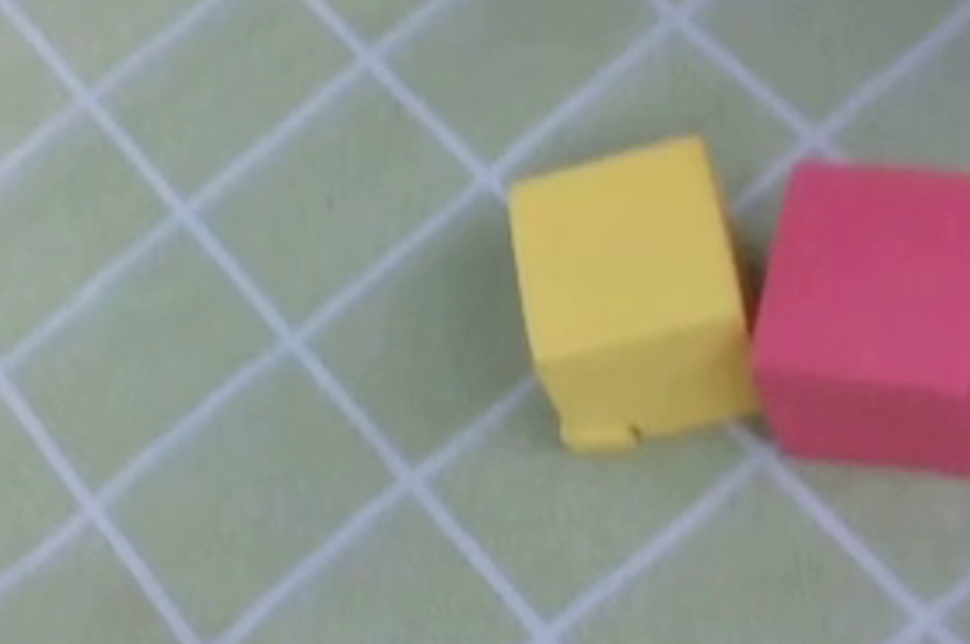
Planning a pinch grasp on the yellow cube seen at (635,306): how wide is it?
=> Probably around 3.5 cm.
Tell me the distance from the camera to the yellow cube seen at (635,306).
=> 34.2 cm.
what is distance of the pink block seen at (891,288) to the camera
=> Around 32.9 cm.
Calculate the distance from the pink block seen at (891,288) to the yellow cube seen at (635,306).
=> They're about 4.1 cm apart.
